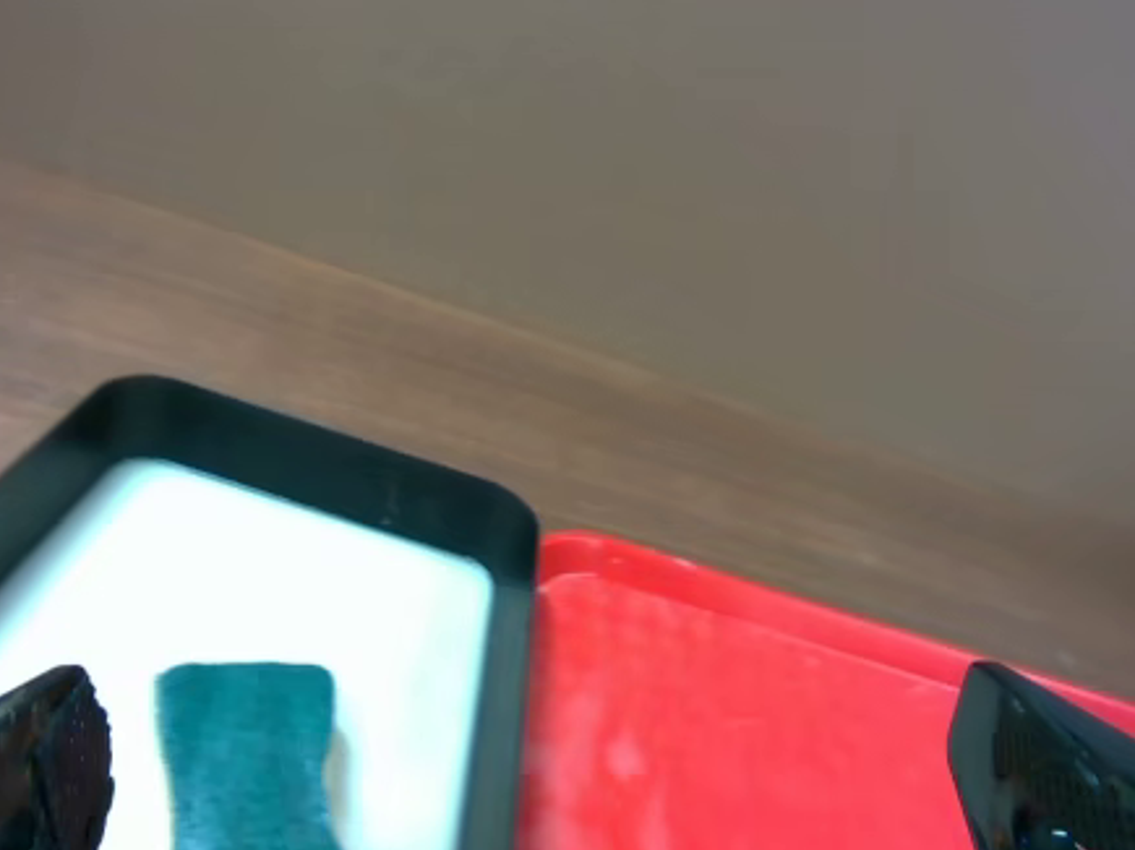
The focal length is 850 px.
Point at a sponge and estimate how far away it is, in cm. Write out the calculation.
Location: (251, 754)
Endpoints: (168, 780), (324, 766)
Span in pixels = sqrt((324 - 168)**2 + (780 - 766)**2) = 157 px
Actual span ~ 4.1 cm
Depth = focal length * actual span / span in pixels = 850 * 4.1 / 157 = 22.2 cm
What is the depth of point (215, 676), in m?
0.247
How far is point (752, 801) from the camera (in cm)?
31.6
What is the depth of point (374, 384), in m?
0.482
